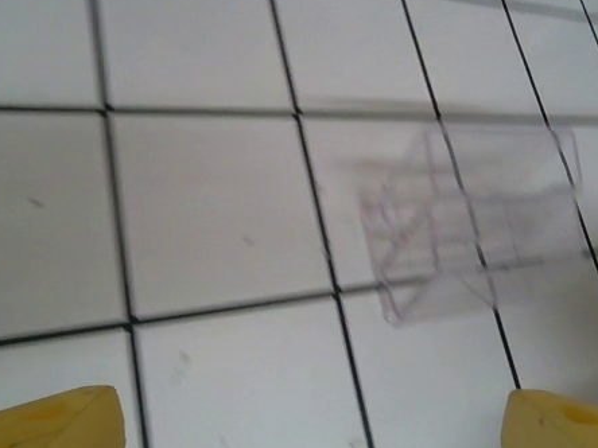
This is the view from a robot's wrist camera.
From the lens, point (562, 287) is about 333mm away.
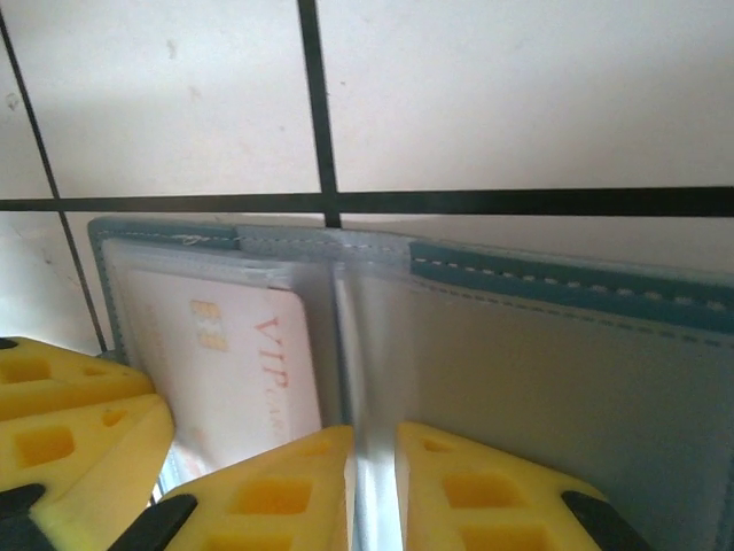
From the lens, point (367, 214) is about 83mm away.
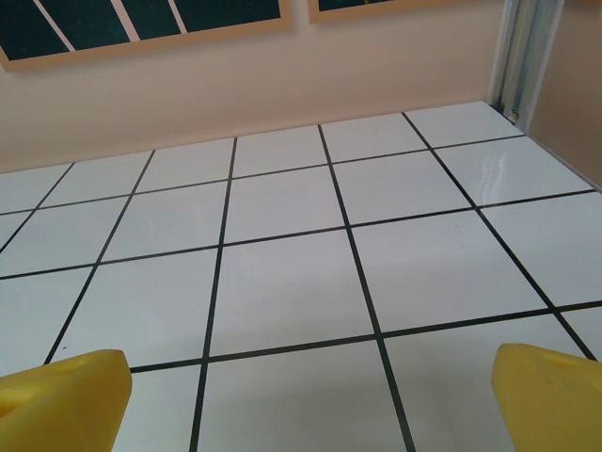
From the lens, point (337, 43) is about 424mm away.
